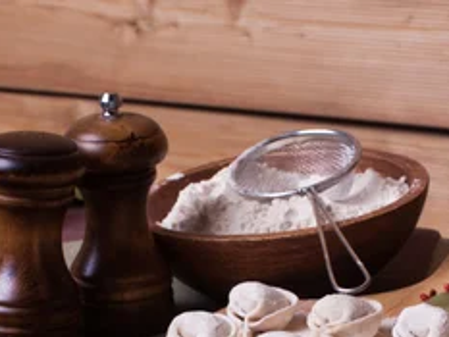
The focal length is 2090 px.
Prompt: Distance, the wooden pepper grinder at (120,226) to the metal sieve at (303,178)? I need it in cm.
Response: 15

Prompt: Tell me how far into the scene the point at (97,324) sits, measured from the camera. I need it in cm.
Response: 131

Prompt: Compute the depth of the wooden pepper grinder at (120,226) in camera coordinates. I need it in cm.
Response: 129

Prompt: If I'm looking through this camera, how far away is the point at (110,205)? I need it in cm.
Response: 128

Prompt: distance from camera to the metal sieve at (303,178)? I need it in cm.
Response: 138

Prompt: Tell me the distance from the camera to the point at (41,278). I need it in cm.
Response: 124

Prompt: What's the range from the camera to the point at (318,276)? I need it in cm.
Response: 133

